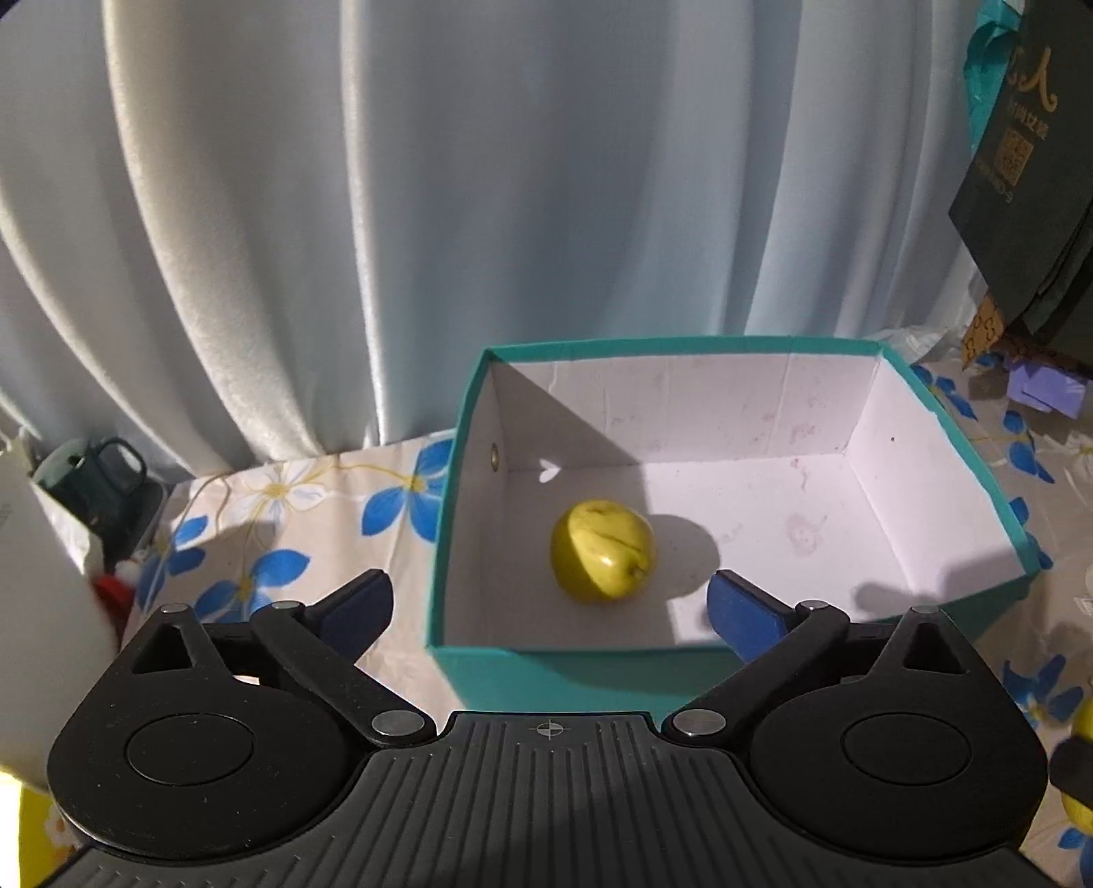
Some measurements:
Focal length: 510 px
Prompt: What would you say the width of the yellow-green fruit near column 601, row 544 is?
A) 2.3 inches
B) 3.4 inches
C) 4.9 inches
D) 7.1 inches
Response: A)

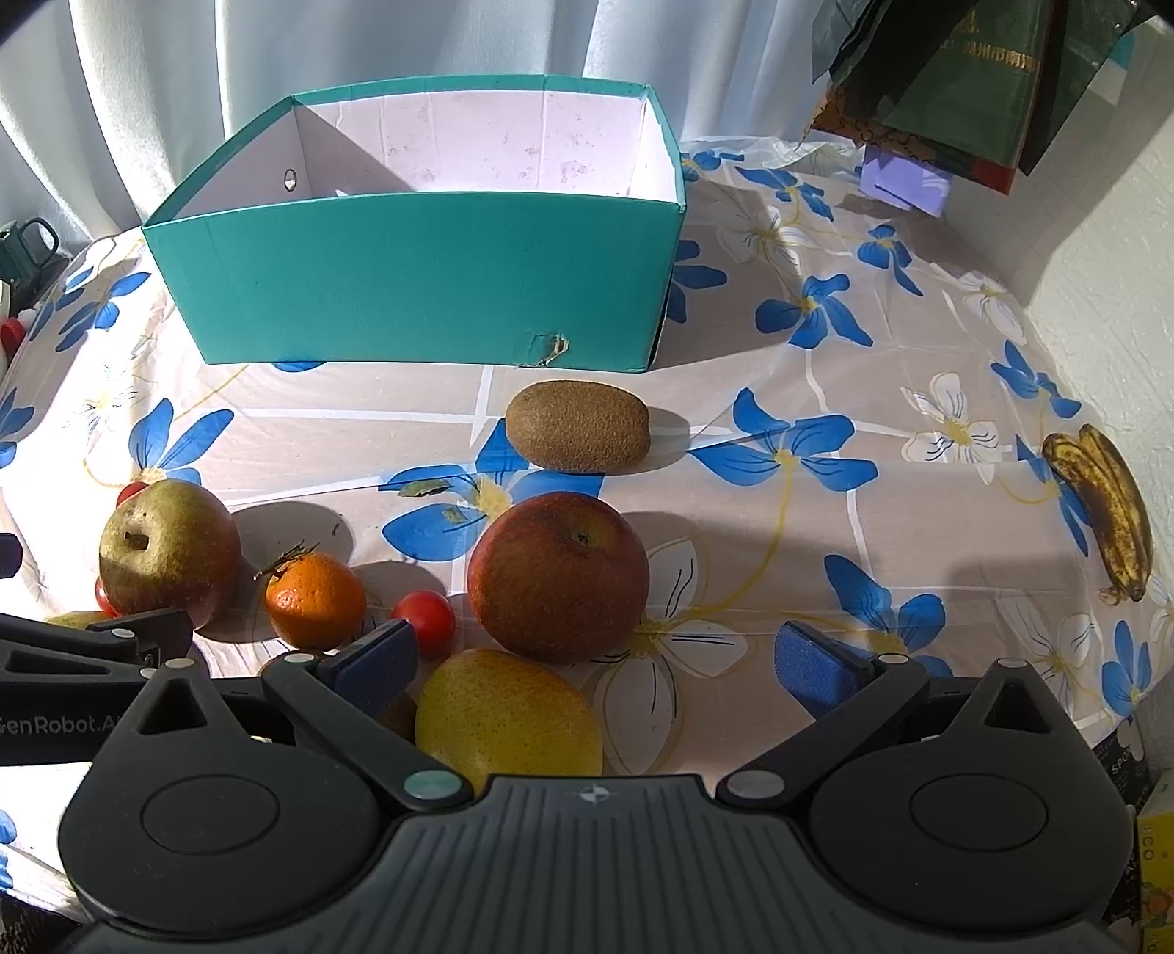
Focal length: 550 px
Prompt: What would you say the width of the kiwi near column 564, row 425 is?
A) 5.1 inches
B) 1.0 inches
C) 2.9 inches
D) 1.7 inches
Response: D)

